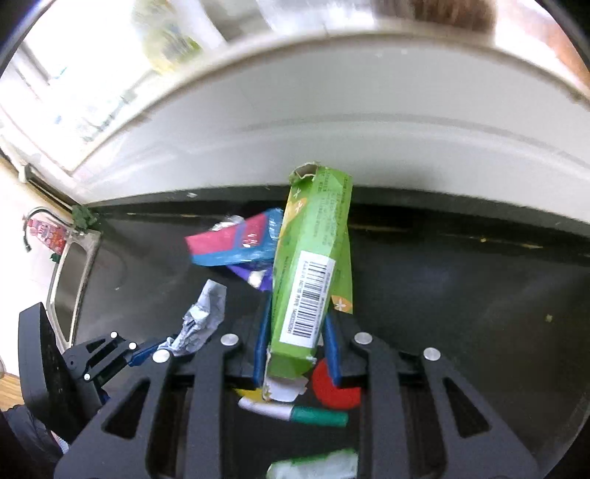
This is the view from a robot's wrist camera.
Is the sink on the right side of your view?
No, the sink is on the left side.
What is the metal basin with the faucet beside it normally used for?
Washing dishes and hands
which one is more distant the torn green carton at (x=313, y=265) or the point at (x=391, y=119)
The point at (x=391, y=119)
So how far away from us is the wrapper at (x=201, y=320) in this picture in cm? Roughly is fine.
14 cm
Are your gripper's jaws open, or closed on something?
Closed on a green carton
